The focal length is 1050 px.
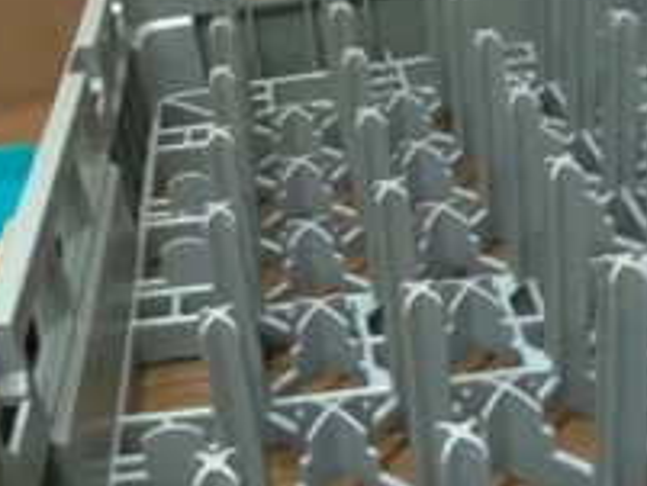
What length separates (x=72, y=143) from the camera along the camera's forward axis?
1.186 feet

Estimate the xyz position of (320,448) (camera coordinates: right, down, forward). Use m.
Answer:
(-0.002, 0.061, 0.325)

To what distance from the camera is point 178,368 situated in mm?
398

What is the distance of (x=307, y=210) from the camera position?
45.0 cm

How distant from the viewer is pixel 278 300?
1.339ft

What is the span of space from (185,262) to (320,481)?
0.435 ft

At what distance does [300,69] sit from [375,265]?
0.612 feet

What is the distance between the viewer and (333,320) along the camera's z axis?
36.5cm

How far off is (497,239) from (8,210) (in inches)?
9.46

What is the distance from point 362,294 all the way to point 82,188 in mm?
113

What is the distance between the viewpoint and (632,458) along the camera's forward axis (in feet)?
0.975

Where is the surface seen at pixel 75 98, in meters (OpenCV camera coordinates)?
(-0.092, -0.054, 0.381)

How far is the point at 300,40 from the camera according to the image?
551mm

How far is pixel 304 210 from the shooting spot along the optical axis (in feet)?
1.477

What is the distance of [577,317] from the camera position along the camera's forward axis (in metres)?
0.353

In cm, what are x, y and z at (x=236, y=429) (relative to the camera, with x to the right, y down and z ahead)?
(-2.7, 5.6, 32.7)

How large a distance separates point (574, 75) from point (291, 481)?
0.254m
